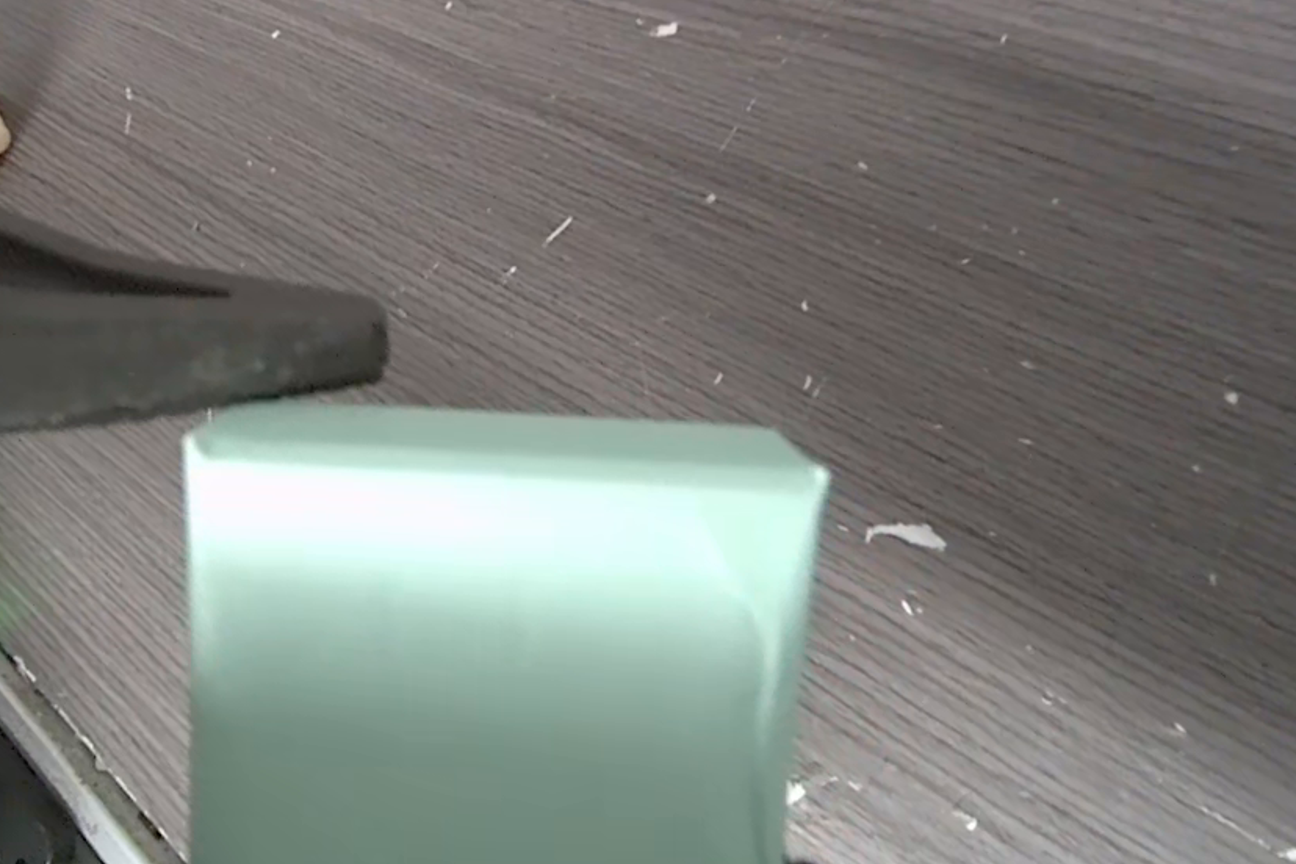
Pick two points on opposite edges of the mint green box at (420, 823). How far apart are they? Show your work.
Actual size ~ 4.7 cm
Opposite edges: (192, 823), (782, 825)
Size in pixels = sqrt((782 - 192)**2 + (825 - 823)**2) = 590 px
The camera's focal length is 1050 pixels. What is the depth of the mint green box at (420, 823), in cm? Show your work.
Distance = focal length * actual size / size in pixels = 1050 * 4.7 / 590 = 8.4 cm
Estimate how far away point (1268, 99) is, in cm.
21.2
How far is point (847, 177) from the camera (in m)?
0.252
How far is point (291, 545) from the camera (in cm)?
8.4
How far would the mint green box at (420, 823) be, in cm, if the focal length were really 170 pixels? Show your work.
Distance = focal length * actual size / size in pixels = 170 * 4.7 / 590 = 1.4 cm
